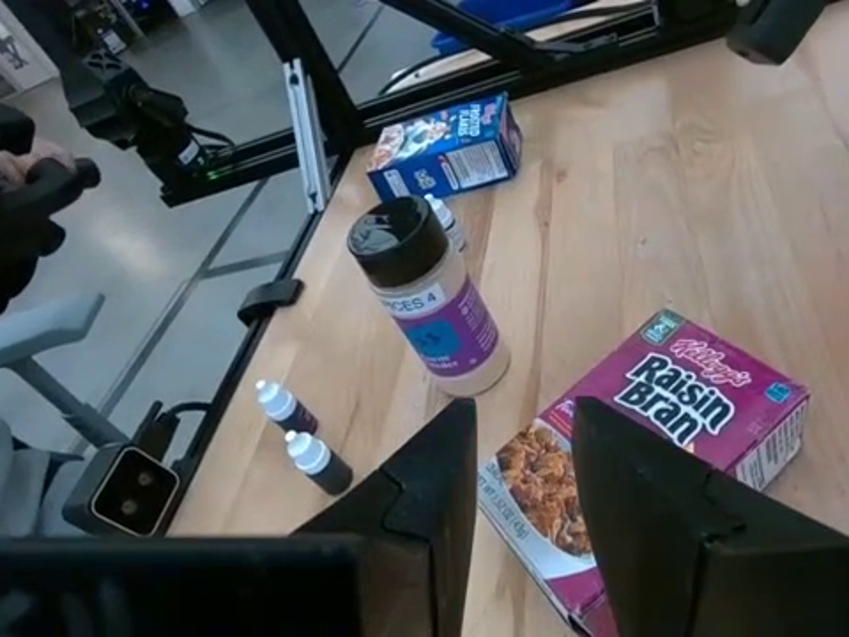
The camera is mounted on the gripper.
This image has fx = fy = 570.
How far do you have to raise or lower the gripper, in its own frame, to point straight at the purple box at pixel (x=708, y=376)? Down by 4.5 cm
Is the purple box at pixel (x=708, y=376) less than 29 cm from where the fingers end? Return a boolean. True
